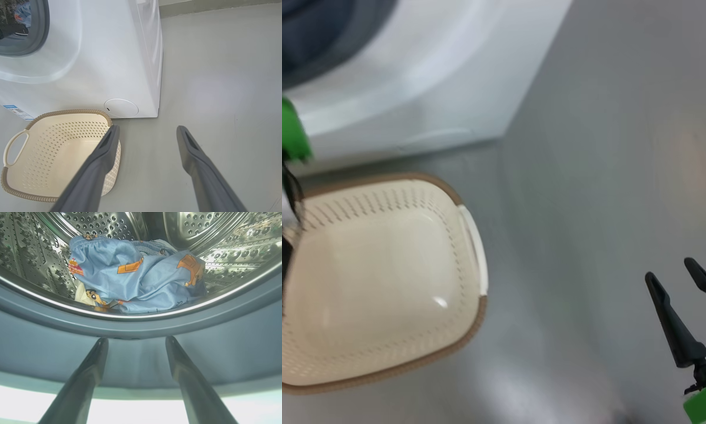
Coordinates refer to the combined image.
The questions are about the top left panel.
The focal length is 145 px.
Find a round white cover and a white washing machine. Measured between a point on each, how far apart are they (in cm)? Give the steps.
Round white cover: pixel (121, 107), depth: about 42.4 cm
White washing machine: pixel (109, 58), depth: about 28.5 cm
Difference across the image: about 10.0 cm
Depth difference = 42.4 - 28.5 = 13.9 cm
Distance = sqrt(difference across the image^2 + depth difference^2) = sqrt(10.0^2 + 13.9^2) = 17.1 cm
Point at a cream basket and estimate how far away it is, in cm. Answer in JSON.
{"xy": [52, 153], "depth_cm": 45.1}
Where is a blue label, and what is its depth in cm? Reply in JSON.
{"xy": [15, 110], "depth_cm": 52.0}
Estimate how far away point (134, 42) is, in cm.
25.0
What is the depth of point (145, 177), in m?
0.374
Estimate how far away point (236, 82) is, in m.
0.483
